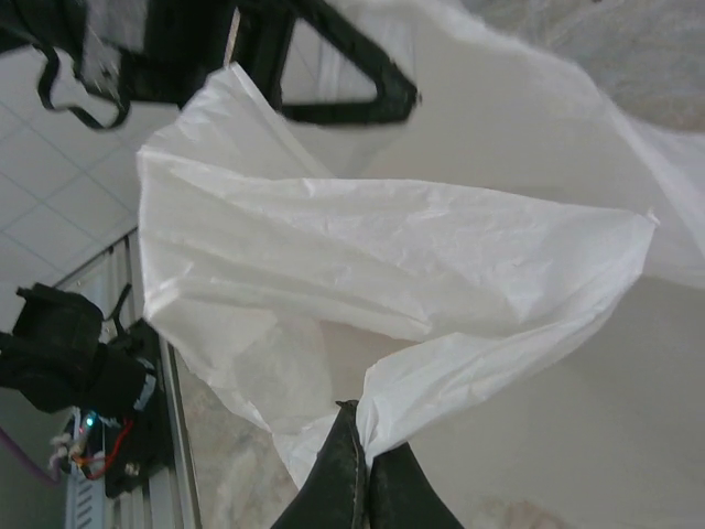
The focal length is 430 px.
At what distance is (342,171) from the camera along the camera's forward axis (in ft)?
1.81

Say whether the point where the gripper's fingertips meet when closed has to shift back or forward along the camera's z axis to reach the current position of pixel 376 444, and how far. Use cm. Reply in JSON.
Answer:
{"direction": "back", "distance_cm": 2.4}

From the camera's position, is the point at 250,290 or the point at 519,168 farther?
the point at 519,168

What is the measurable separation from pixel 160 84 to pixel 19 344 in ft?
0.93

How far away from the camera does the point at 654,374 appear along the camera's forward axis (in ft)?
0.90

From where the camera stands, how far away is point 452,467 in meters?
0.29

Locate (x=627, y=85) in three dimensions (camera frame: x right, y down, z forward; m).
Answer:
(0.274, -0.182, 0.432)

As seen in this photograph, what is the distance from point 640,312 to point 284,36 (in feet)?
0.95

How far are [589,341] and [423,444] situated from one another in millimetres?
140

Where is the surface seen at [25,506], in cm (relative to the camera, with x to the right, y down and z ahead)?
(-33.8, 24.7, 43.7)

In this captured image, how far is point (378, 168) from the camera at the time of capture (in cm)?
52.5

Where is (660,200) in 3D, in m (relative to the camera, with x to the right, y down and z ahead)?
(0.247, -0.053, 0.346)

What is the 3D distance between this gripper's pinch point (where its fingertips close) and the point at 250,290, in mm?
55

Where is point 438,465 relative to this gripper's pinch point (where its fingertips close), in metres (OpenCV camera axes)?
(0.055, 0.104, 0.203)

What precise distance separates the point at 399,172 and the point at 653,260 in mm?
273

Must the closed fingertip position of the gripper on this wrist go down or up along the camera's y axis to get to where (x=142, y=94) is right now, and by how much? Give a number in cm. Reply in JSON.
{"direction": "up", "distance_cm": 9.6}

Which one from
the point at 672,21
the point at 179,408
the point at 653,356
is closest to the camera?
the point at 653,356

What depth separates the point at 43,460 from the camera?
1.546 feet

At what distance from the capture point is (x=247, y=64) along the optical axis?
6.52 inches

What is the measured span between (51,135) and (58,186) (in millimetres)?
75

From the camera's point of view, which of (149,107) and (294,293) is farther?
(149,107)

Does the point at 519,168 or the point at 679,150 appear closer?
the point at 679,150

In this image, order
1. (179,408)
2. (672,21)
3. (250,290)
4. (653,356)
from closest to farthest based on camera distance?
(250,290)
(653,356)
(179,408)
(672,21)

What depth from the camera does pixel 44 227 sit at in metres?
0.62

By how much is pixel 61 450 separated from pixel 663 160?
2.130 feet

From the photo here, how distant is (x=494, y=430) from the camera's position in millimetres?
296

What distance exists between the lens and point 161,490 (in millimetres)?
376
